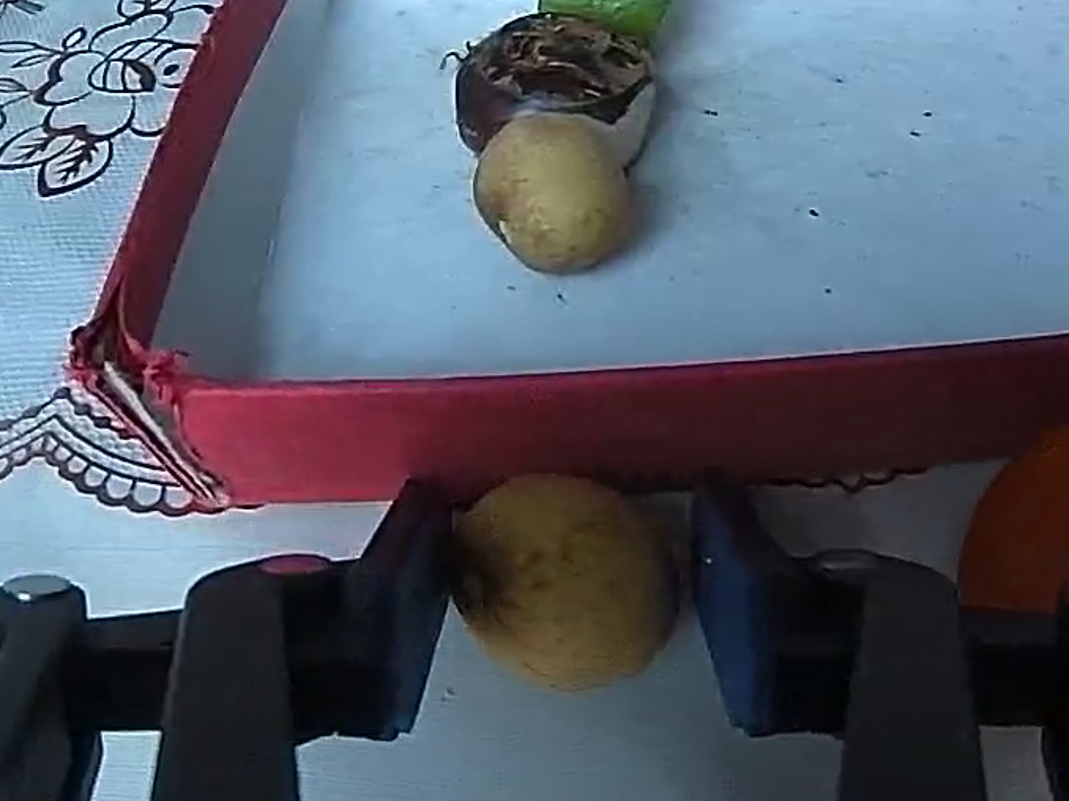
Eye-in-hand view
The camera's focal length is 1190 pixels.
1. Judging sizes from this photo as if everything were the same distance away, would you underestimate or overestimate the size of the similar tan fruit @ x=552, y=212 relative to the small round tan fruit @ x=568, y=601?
Underestimate.
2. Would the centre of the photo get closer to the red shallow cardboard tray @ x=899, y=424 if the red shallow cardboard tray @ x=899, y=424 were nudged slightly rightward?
No.
